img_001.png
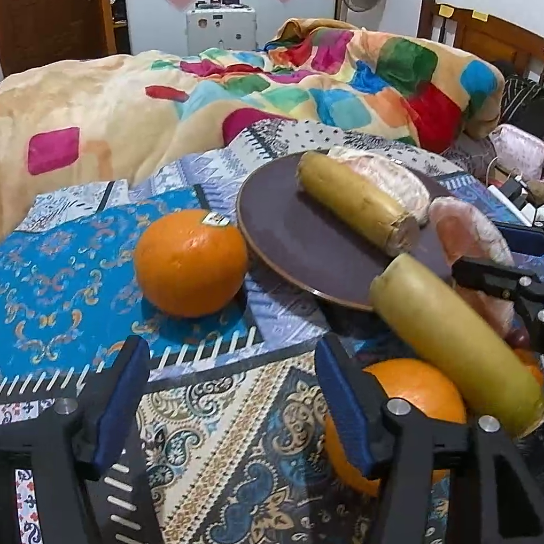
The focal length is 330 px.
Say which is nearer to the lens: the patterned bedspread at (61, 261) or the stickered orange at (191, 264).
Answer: The stickered orange
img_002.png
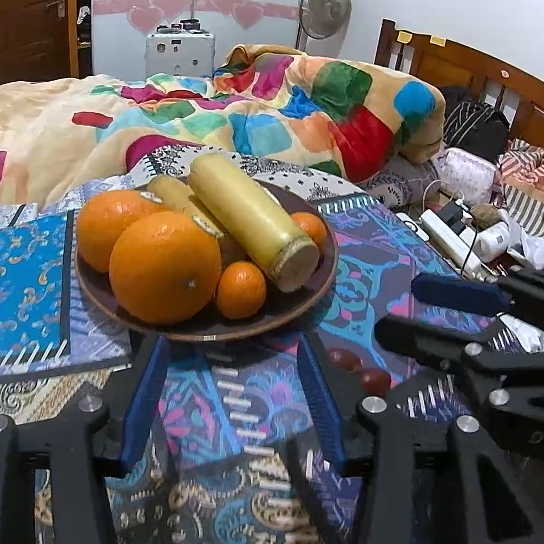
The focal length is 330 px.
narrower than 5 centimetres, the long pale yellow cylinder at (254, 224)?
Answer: Yep
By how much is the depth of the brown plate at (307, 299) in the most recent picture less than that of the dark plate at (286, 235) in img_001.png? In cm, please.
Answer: 3.8 centimetres
